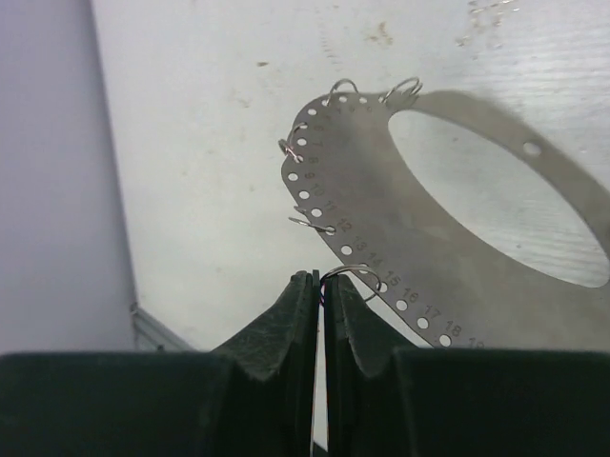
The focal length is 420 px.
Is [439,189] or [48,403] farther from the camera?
[439,189]

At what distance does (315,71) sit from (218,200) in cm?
19.2

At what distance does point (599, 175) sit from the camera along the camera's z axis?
0.18m

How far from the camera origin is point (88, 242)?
26.19 inches

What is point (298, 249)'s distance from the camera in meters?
0.36

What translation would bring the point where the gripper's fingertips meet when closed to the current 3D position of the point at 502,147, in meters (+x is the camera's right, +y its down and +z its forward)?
(0.098, -0.061, 0.061)

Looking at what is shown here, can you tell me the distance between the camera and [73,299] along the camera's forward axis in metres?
0.67

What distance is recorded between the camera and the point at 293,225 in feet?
1.17

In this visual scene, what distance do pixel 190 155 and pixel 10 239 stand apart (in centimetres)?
32.5

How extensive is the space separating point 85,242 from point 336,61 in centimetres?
54.2

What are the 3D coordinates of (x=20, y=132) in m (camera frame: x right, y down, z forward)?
(-0.390, -0.132, 0.586)

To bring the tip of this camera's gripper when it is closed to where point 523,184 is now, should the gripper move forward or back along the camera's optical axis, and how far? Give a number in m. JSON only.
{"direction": "forward", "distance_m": 0.057}

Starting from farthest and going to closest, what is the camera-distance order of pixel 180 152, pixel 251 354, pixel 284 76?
1. pixel 180 152
2. pixel 284 76
3. pixel 251 354

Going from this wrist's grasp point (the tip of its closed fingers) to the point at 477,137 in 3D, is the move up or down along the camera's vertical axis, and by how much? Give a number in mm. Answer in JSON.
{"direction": "up", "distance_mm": 68}

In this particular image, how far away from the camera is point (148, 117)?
53.5 centimetres

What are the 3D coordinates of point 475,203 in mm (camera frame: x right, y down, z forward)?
(96, -14, 228)

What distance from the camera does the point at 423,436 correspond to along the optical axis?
0.03m

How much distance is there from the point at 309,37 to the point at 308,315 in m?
0.25

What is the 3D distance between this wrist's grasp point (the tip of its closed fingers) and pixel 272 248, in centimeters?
24.0

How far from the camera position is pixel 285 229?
366 millimetres

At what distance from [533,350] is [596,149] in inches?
7.52

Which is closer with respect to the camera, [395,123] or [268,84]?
[395,123]

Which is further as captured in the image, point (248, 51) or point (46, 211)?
point (46, 211)

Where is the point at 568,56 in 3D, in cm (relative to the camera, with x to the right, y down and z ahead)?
(12.1, -7.9, 18.0)

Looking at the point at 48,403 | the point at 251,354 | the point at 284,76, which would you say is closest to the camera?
the point at 48,403

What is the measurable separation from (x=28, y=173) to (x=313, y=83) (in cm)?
49.2

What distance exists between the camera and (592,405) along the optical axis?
30 mm
